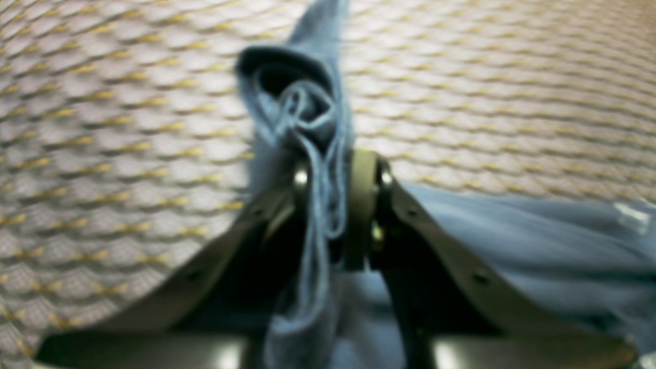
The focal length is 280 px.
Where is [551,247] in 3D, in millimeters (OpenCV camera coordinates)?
(158, 45, 194)

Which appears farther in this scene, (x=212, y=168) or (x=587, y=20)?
(x=587, y=20)

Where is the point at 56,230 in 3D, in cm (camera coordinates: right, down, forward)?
(-17.7, 3.0, 18.6)

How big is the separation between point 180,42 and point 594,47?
408 mm

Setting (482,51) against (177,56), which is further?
(482,51)

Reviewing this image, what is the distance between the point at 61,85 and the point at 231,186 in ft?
0.497

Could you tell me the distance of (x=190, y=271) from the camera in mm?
65

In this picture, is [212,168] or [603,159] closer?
[212,168]

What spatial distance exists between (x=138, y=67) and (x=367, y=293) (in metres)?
0.244

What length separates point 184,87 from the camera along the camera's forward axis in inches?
8.96

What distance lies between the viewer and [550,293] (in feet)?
0.610

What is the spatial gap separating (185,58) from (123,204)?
0.126 m

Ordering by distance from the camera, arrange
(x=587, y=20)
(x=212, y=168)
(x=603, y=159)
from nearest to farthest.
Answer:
(x=212, y=168) → (x=603, y=159) → (x=587, y=20)

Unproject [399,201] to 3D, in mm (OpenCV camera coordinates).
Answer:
(23, 5, 92)

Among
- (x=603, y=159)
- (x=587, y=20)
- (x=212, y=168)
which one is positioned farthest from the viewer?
(x=587, y=20)

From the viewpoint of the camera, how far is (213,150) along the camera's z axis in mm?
215

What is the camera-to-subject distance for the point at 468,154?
0.235 meters

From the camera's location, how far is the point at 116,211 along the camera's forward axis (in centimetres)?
19.4

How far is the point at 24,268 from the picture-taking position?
0.582ft

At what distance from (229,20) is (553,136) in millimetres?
308

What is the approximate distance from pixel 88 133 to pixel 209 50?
0.361 ft

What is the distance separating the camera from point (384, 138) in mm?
231

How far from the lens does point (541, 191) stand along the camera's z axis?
231mm
